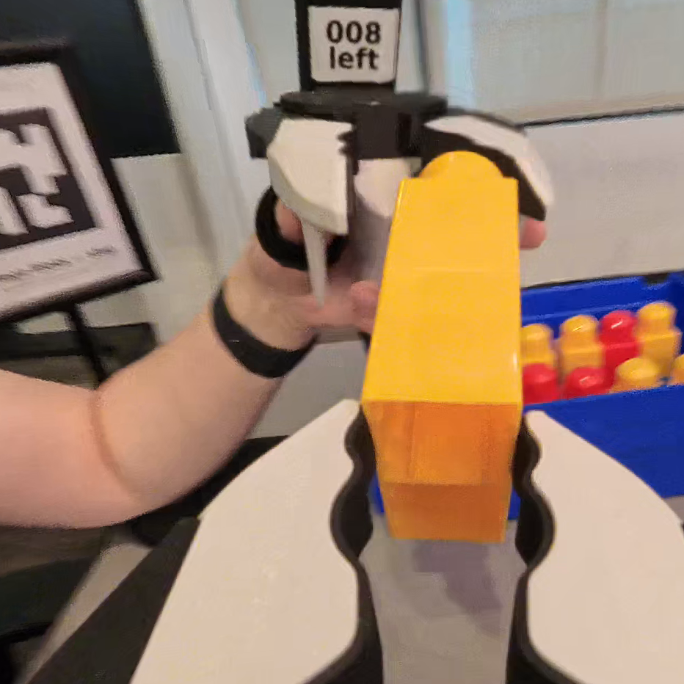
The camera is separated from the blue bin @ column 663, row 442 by 35.9 cm.
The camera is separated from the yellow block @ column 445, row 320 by 12.7 cm.
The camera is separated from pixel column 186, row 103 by 266.4 cm.
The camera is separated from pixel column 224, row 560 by 8.7 cm.
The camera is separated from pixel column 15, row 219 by 90.5 cm.
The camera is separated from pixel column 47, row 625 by 55.9 cm.
